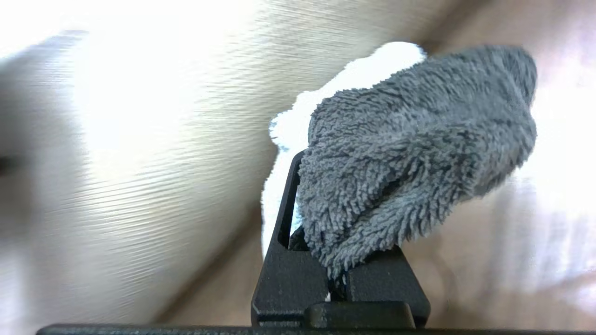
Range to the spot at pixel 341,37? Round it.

Estimated at 21cm.

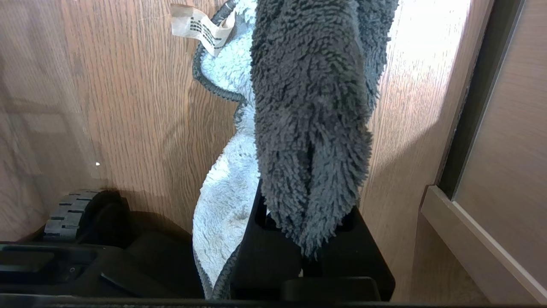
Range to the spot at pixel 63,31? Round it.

Estimated at 38cm.

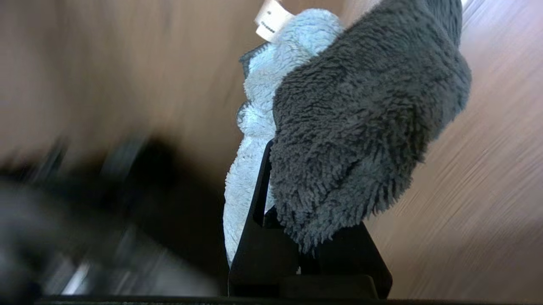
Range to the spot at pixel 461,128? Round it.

Estimated at 37cm.

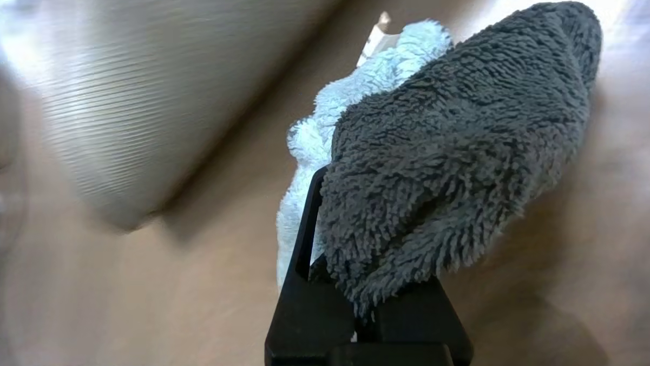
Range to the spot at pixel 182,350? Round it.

Estimated at 33cm.

